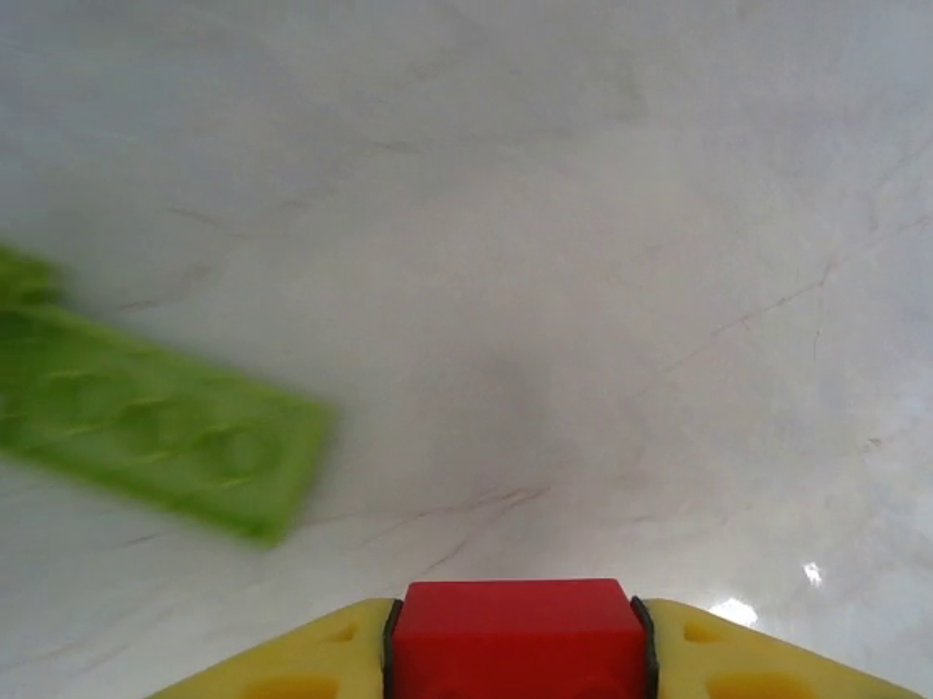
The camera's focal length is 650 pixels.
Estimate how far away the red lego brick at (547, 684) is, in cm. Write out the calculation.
True size: about 2.7 cm
Endpoints: (392, 684), (642, 684)
Size in pixels = 642 - 392 = 250 px
Depth = focal length * true size / size in pixels = 650 * 2.7 / 250 = 7.0 cm
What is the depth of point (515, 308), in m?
0.146
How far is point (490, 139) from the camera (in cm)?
14.6
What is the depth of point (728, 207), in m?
0.149
